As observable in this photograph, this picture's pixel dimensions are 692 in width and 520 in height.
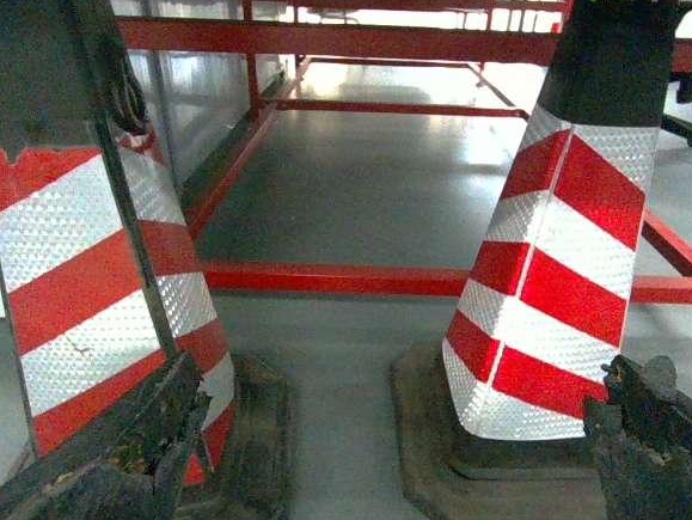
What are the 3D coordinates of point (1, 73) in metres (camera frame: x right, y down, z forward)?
(-0.256, -0.139, 0.370)

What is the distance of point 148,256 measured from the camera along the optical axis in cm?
44.1

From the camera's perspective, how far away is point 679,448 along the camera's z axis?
0.074 metres

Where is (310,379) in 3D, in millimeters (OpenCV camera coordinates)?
(-61, 204, 826)

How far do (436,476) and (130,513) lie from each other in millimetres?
646

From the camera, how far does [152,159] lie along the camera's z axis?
1.548 ft

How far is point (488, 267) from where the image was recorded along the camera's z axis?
0.612m

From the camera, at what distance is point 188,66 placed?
1331 mm

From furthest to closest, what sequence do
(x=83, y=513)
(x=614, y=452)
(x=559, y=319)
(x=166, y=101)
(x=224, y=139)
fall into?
(x=224, y=139), (x=166, y=101), (x=559, y=319), (x=614, y=452), (x=83, y=513)

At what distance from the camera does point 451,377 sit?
0.696 meters

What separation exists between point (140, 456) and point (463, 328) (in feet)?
2.100

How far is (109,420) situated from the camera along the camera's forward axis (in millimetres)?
90

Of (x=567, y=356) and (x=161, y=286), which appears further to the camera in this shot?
(x=567, y=356)

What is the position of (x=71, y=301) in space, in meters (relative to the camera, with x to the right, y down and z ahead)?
(-0.248, 0.038, 0.444)

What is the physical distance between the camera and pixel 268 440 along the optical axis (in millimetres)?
661

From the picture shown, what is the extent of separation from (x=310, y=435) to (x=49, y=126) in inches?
21.12

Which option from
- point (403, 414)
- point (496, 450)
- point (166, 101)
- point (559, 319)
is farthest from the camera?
point (166, 101)

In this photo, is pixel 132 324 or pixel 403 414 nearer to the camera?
pixel 132 324

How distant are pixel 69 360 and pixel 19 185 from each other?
169 millimetres

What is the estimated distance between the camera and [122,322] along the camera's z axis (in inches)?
17.84

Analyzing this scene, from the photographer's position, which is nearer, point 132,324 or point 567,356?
point 132,324

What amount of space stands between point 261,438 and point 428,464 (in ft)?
0.768

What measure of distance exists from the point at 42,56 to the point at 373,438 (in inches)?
24.16
